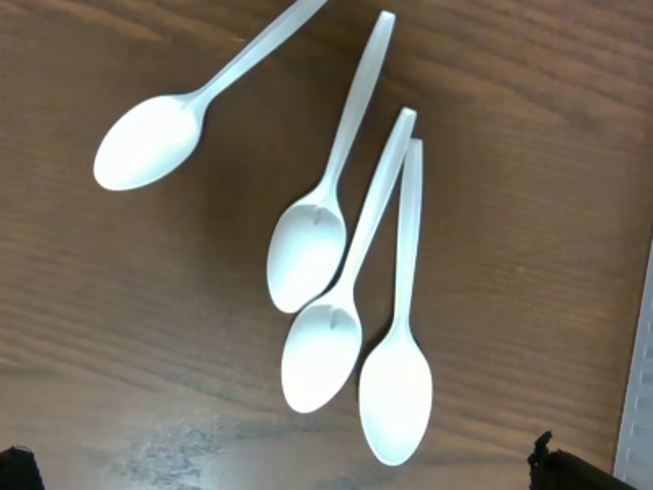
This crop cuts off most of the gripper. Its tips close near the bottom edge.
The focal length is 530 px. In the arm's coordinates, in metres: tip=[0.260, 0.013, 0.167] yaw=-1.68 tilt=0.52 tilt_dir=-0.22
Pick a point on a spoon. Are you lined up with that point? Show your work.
Spoon: pixel (152, 137)
Spot straight below the gripper: (256, 379)
Offset right in the picture ≈ -0.055 m
Offset up in the picture ≈ 0.122 m
Picture right, in the arm's axes = (cos(yaw), sin(yaw)) = (cos(-1.68), sin(-1.68)) = (-0.109, -0.994)
Picture up, in the arm's axes = (-sin(yaw), cos(yaw)) = (0.994, -0.109)
Move = offset right × picture right + offset up × picture up = -0.055 × (-0.109, -0.994) + 0.122 × (0.994, -0.109) = (0.127, 0.041) m
New position = tip + move = (0.260, 0.013) + (0.127, 0.041) = (0.387, 0.054) m
Length of the move = √(0.127² + 0.041²) = 0.133 m
Lined up (within 0.02 m)? 0.133 ≥ 0.02, so no
